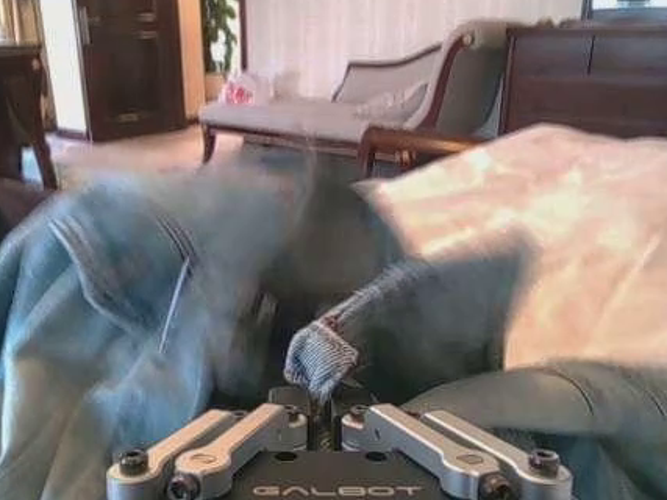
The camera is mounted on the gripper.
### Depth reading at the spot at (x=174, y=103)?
Approx. 4.92 meters.

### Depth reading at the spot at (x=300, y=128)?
Approx. 3.49 meters.

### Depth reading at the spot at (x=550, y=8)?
Approx. 3.28 meters.

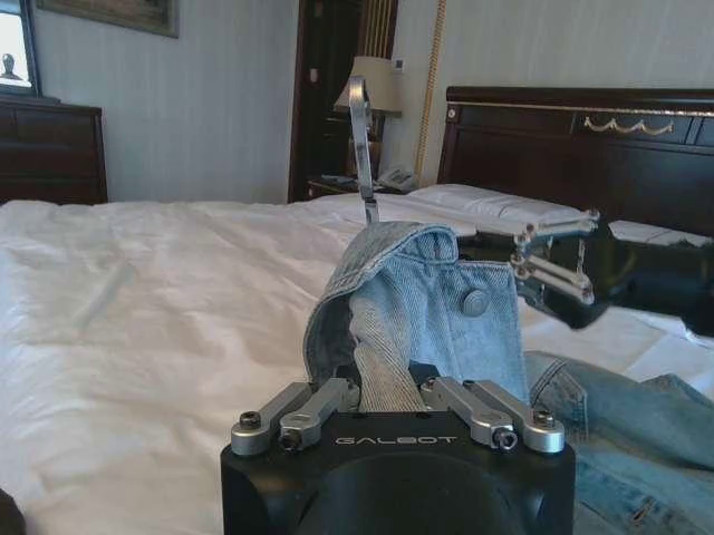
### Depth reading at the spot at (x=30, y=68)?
Approx. 2.56 meters.

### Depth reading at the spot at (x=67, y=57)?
Approx. 2.68 meters.

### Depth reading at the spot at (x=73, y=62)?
Approx. 2.70 meters.

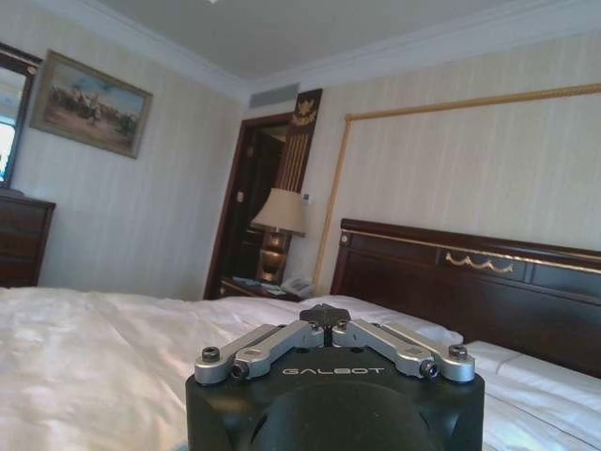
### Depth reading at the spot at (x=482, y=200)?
Approx. 2.04 meters.

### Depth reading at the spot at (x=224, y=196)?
Approx. 3.86 meters.

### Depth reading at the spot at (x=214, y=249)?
Approx. 3.79 meters.

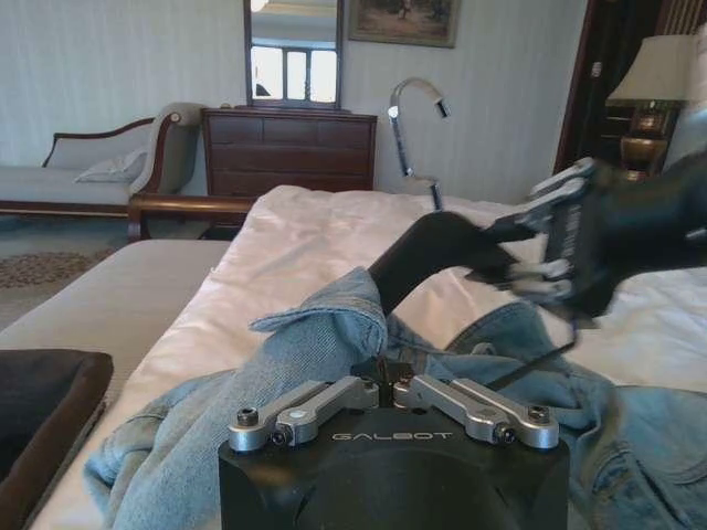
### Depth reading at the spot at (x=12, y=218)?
Approx. 3.15 meters.

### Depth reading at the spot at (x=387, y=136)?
Approx. 3.37 meters.

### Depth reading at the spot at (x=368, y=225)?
Approx. 1.13 meters.

